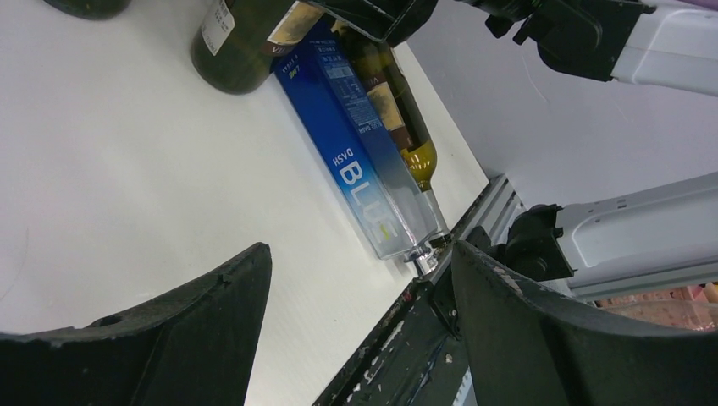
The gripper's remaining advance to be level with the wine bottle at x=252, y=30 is 0.23 m.
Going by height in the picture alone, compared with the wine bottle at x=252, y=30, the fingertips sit lower.
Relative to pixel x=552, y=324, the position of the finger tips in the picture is higher.
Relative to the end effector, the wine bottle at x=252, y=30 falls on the left.
